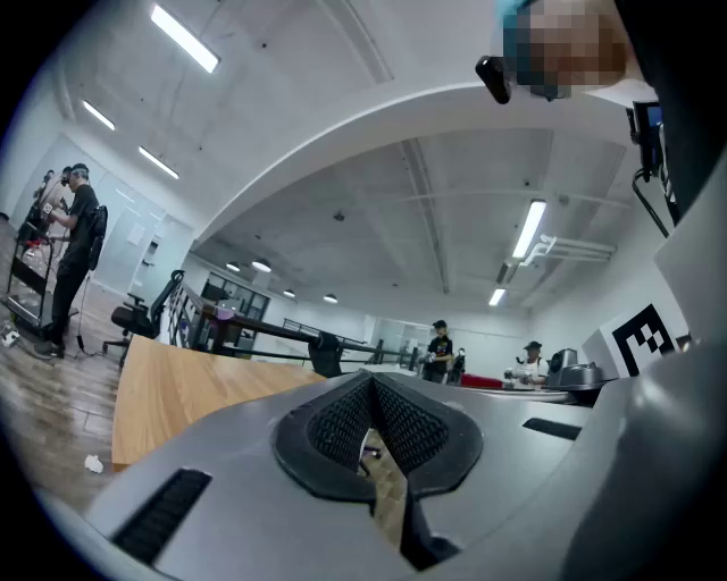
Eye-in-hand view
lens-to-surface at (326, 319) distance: 6.43 m
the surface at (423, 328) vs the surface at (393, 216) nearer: The surface at (393, 216)
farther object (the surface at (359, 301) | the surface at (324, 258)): The surface at (359, 301)
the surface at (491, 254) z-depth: 3.21 m
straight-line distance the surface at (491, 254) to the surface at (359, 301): 4.55 m
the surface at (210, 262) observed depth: 4.96 m
